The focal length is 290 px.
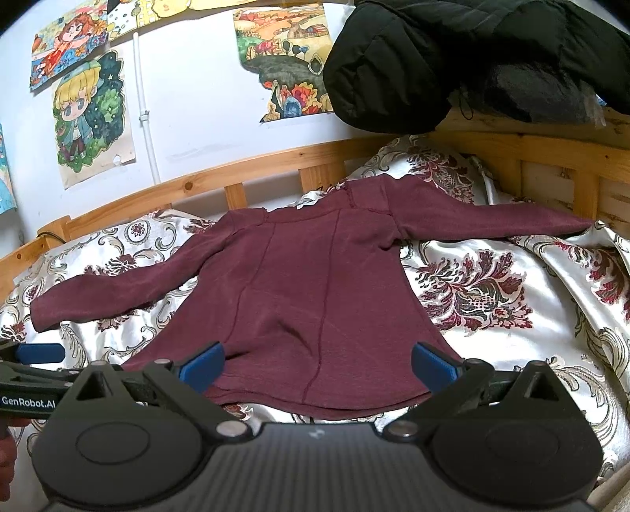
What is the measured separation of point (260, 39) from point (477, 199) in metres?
0.667

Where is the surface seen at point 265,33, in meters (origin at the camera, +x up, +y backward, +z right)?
(0.642, -0.573, -0.141)

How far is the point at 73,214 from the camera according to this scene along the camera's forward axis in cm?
59.8

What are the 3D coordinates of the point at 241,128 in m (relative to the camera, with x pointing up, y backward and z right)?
(0.376, -0.669, -0.198)

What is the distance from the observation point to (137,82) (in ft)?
1.754

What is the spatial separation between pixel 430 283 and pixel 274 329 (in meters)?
0.213

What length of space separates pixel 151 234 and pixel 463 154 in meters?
0.738

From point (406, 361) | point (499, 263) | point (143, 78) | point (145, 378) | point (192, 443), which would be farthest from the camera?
point (143, 78)

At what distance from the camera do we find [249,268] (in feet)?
1.560

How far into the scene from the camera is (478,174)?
1.742ft

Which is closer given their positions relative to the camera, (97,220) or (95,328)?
(95,328)

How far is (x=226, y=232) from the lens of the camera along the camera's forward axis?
0.594 metres

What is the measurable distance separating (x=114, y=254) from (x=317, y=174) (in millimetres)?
506

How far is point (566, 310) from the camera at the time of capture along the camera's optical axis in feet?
0.770

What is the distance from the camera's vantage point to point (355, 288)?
391 millimetres

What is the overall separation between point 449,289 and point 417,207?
7.06 inches

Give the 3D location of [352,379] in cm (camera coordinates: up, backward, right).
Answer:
(-9.5, -25.5, 3.1)

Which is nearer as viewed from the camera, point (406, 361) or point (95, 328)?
point (406, 361)

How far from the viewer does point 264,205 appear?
0.716 metres

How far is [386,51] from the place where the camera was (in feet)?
1.266

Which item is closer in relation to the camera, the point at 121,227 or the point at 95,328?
the point at 95,328

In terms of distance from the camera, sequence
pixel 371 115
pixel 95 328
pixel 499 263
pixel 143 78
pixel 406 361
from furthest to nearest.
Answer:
pixel 143 78, pixel 371 115, pixel 95 328, pixel 499 263, pixel 406 361

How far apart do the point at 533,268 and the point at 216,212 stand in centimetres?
66.8
